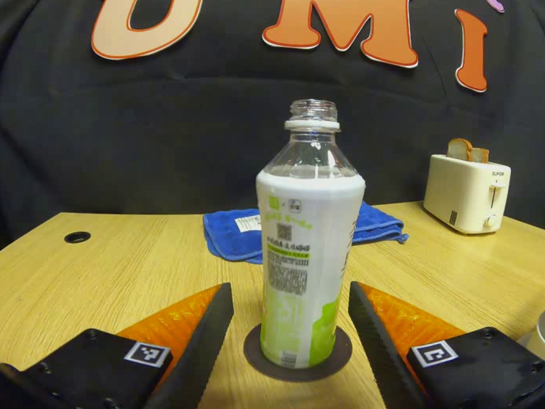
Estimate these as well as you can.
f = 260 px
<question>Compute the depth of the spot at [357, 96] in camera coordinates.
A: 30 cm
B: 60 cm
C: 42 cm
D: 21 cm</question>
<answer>D</answer>
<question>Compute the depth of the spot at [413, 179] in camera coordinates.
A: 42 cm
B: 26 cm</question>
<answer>B</answer>
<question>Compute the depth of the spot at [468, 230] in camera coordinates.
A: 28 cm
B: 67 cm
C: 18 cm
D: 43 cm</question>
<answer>C</answer>
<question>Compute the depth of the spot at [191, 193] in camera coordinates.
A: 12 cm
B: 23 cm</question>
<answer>B</answer>
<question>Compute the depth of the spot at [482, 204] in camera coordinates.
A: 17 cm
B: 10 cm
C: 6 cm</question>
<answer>A</answer>
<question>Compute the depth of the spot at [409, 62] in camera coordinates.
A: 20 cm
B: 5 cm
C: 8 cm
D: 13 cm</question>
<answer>A</answer>
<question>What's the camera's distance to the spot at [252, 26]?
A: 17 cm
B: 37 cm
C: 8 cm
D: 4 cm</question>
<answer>A</answer>
